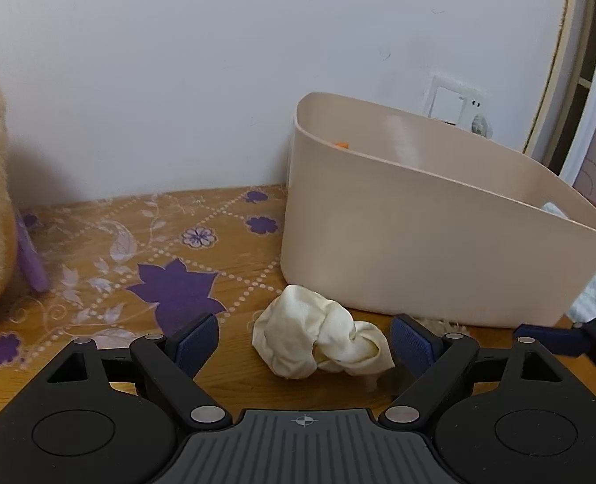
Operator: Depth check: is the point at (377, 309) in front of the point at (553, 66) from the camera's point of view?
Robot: Yes.
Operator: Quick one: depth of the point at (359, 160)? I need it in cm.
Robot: 16.0 centimeters.
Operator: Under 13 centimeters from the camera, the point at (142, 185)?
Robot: No.
